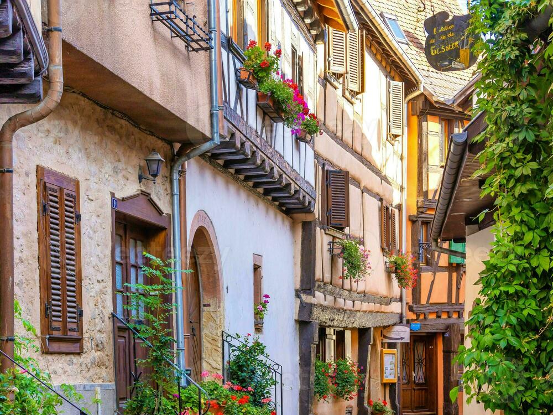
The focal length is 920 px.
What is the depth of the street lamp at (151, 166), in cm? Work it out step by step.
Edges: (155, 150), (139, 183)
Real size ~ 36.1 cm
Apparent size = sqrt((155 - 139)**2 + (183 - 150)**2) = 37 px
Distance from the camera = focal length * real size / apparent size = 920 * 36.1 / 37 = 897.6 cm
